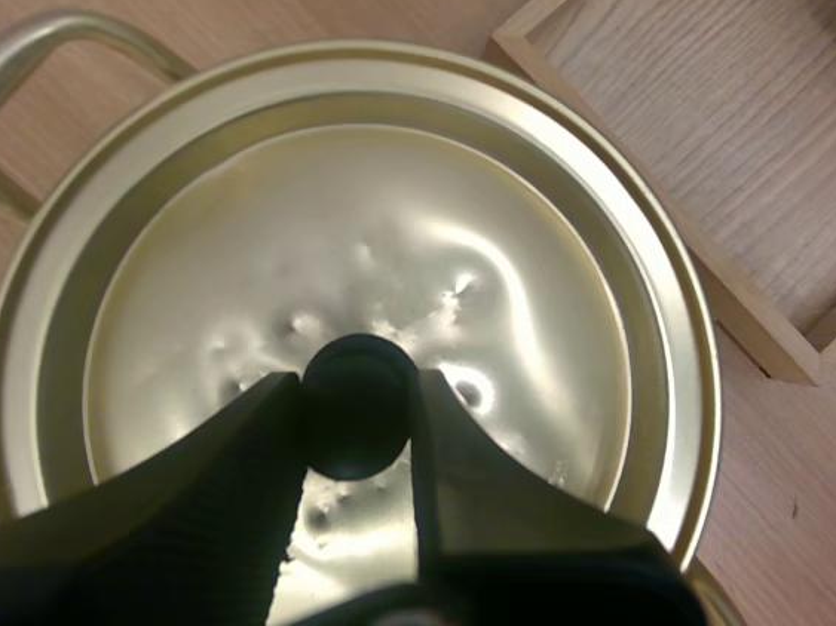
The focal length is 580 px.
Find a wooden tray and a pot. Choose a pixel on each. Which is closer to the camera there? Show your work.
Wooden tray: at (722, 40), depth ≈ 21.2 cm
Pot: at (306, 195), depth ≈ 13.9 cm
Compare the depths: 13.9 < 21.2
Closer: pot
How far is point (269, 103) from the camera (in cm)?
13.5
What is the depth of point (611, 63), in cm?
20.9
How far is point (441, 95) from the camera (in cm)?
13.8
